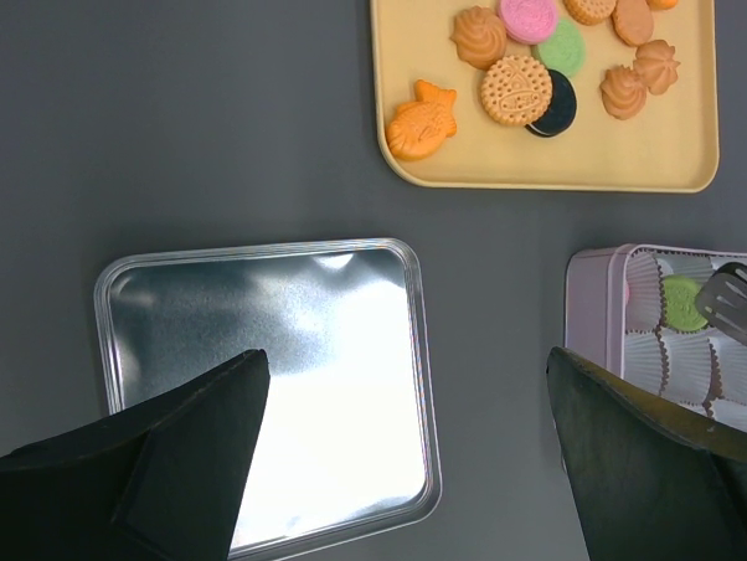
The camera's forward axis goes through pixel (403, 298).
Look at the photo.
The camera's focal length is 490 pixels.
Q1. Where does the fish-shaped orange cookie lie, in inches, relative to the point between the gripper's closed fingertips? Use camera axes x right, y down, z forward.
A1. (0.5, -5.1, 6.2)

